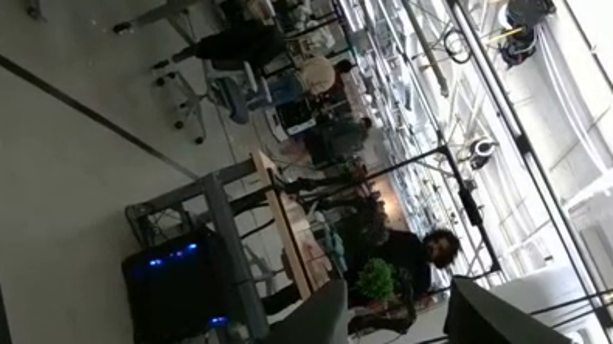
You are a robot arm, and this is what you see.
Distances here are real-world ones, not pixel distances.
Query: Could you work out the distance between the point at (x=427, y=121) and the point at (x=11, y=172)?
Result: 3.81 metres
Query: If you measured from the camera, how much farther would the point at (x=427, y=121) be than the point at (x=194, y=282)?
Result: 2.53 metres
Query: What's the distance to the point at (x=410, y=211) from the camera position?
Result: 4.08 metres
Query: From this vantage point, how far off is the point at (x=224, y=312)?
Result: 2.43 metres
Query: Give the 3D distance separating the point at (x=224, y=312) and the point at (x=326, y=268).
Result: 0.71 metres
